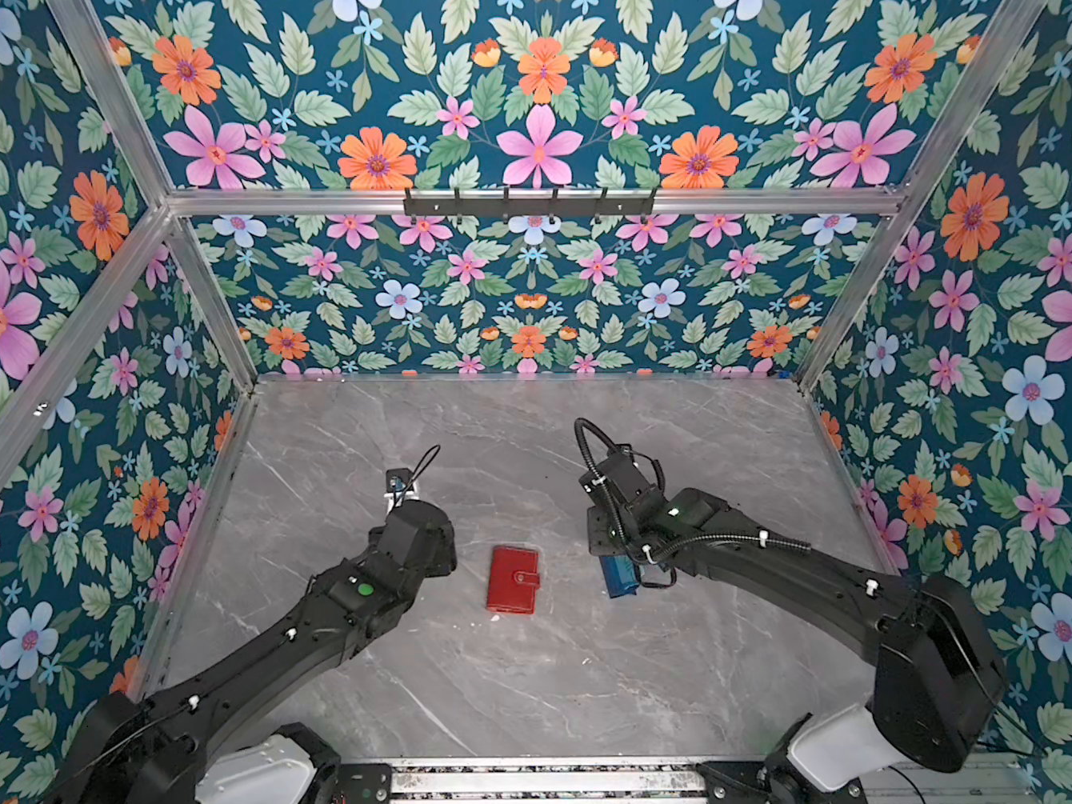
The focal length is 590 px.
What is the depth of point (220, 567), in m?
0.966
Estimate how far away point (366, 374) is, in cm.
127.6
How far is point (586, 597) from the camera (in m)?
0.932
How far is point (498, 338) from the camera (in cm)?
119.4
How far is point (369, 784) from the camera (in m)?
0.764
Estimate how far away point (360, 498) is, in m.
1.053
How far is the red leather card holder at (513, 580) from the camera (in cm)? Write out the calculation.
Real size ≈ 10.6 cm
Edges: (509, 613), (517, 547)
Size in pixels = √((517 - 509)² + (613 - 547)²) = 66 px
Distance from the camera = focal length · real size / size in pixels = 590 · 10.6 / 66 = 94.8 cm
